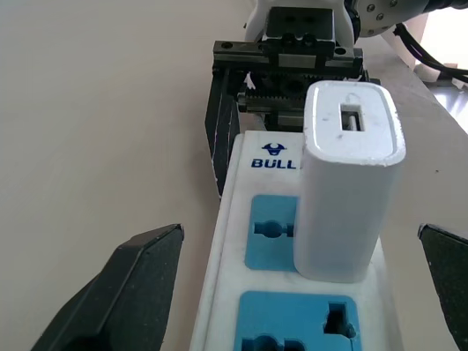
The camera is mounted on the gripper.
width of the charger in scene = 2.3 centimeters.
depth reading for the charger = 8.3 centimeters.
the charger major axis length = 6.1 centimeters.
